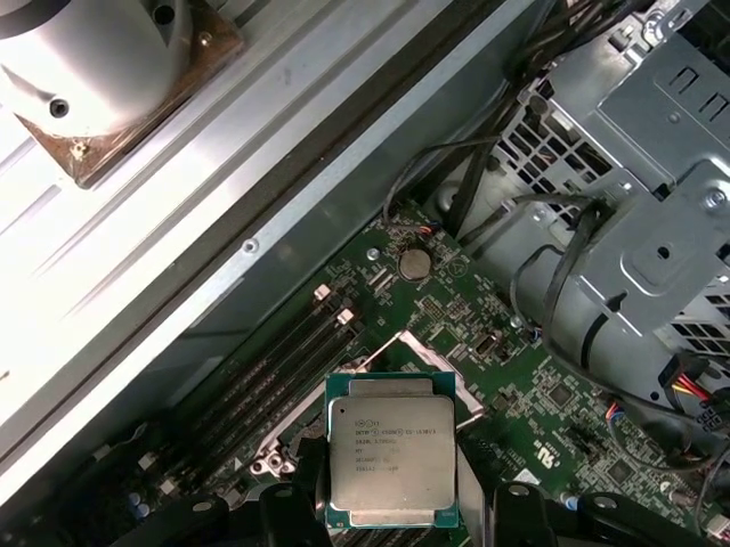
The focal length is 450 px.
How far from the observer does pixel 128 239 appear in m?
0.313

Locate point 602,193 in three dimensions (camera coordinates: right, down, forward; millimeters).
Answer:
(126, -46, 237)

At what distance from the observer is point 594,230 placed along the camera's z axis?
222 mm

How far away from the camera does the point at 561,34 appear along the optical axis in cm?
21.3

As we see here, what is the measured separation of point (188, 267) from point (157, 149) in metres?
0.215

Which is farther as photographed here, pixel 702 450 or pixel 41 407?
pixel 702 450

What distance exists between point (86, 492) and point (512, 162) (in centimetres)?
33.6

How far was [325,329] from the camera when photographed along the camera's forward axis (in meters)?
0.287

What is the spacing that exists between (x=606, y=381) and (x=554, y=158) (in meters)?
0.149

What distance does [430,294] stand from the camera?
11.41 inches

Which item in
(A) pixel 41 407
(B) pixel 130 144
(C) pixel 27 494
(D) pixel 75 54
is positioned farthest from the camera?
(B) pixel 130 144

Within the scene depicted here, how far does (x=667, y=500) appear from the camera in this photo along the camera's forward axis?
27.4 centimetres

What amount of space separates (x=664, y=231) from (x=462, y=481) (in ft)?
0.514

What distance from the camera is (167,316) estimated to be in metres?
0.142

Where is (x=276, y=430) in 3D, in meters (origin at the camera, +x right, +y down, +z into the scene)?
(-0.056, 0.095, 0.283)

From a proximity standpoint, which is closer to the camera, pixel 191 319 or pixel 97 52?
pixel 191 319

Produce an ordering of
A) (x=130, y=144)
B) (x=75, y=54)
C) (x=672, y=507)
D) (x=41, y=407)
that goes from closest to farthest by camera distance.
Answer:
(x=41, y=407)
(x=75, y=54)
(x=672, y=507)
(x=130, y=144)

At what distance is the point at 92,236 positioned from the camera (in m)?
0.313

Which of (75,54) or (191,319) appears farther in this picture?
(75,54)

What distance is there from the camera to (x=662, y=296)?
205mm

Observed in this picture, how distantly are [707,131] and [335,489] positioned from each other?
0.753ft

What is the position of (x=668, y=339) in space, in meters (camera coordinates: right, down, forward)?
(0.201, 0.039, 0.295)

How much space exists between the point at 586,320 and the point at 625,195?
10.0cm
